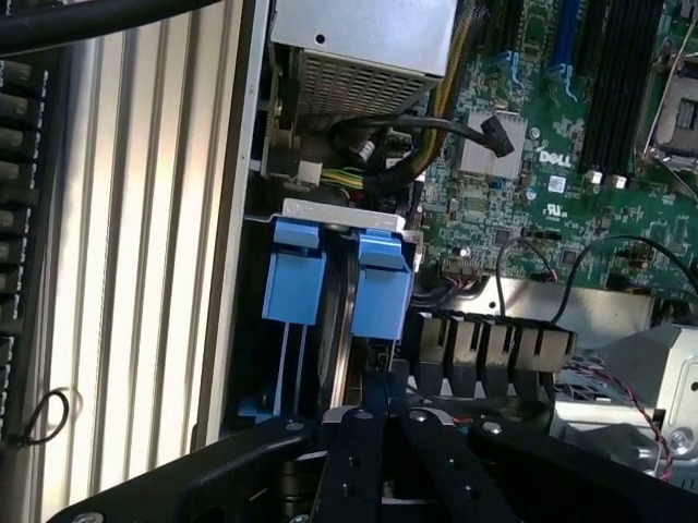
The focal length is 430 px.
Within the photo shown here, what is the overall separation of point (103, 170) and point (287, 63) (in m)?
0.200

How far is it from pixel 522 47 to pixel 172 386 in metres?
0.359

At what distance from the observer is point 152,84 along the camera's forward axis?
0.958ft

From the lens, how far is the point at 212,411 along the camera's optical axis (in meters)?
0.155

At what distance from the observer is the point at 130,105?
0.292m

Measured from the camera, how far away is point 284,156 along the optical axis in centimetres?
17.6

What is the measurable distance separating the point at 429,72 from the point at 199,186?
0.677 ft

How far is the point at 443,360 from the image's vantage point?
25.0cm

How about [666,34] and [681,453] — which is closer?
[681,453]

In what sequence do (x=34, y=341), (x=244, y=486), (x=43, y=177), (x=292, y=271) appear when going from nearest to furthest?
(x=244, y=486) → (x=292, y=271) → (x=43, y=177) → (x=34, y=341)

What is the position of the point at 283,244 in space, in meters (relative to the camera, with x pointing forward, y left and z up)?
(0.166, 0.025, 0.008)

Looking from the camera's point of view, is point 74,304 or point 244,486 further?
point 74,304

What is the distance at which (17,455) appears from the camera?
1.019 ft

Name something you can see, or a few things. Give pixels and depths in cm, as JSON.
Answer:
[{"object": "disk", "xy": [384, 287], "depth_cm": 17.0}]

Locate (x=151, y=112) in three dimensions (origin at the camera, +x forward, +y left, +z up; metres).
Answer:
(0.295, 0.137, 0.106)

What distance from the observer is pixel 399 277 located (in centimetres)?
17.1

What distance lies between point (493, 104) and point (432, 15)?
177mm

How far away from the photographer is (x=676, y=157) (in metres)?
0.329
